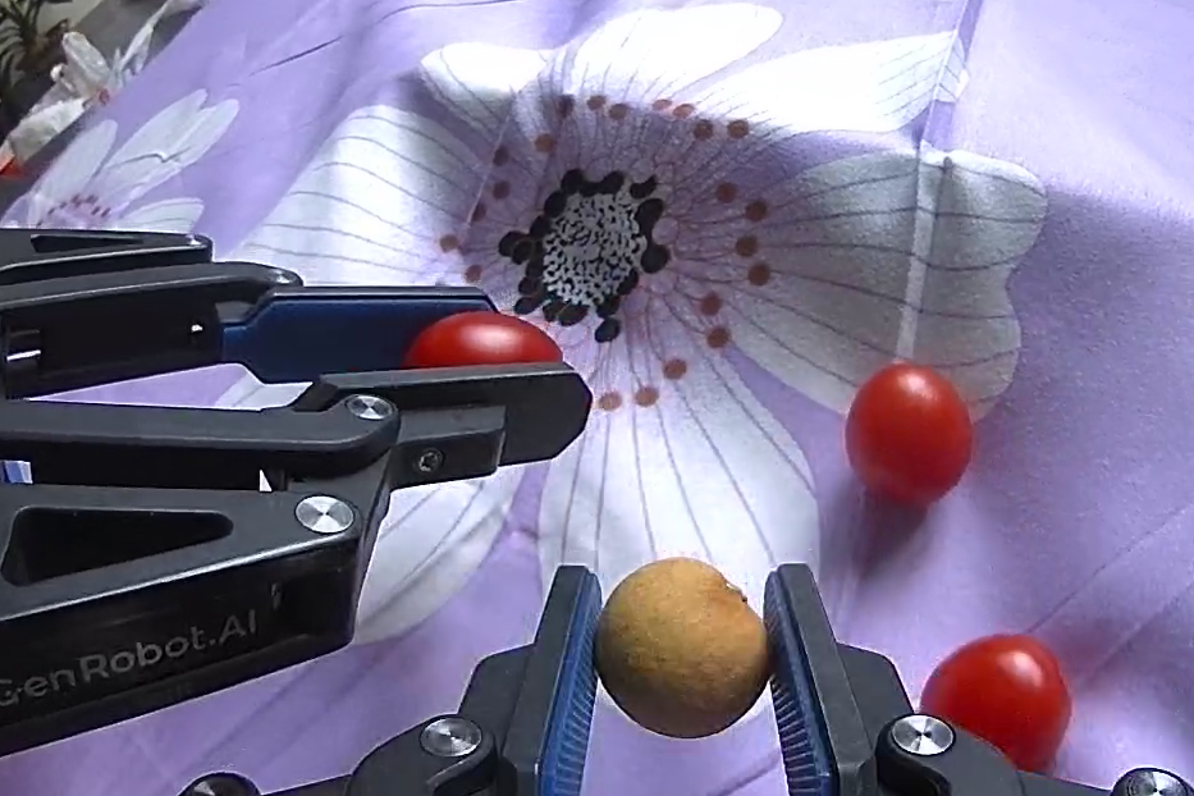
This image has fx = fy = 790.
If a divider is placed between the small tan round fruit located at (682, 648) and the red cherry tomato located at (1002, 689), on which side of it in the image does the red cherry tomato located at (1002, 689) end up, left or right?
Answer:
right
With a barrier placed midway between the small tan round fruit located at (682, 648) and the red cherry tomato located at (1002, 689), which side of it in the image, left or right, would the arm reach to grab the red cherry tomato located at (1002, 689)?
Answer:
right
